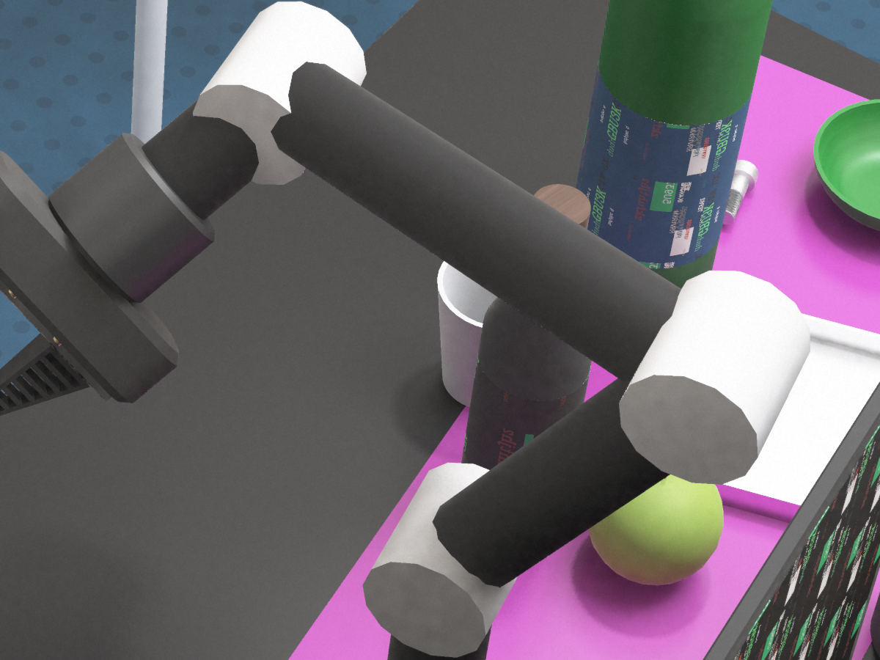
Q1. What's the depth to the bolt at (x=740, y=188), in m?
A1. ~2.05 metres.

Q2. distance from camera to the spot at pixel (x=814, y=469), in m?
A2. ~1.92 metres.

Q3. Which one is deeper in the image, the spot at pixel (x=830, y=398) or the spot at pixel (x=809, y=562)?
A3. The spot at pixel (x=830, y=398).

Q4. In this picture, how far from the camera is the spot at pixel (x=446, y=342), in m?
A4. ~1.90 metres.

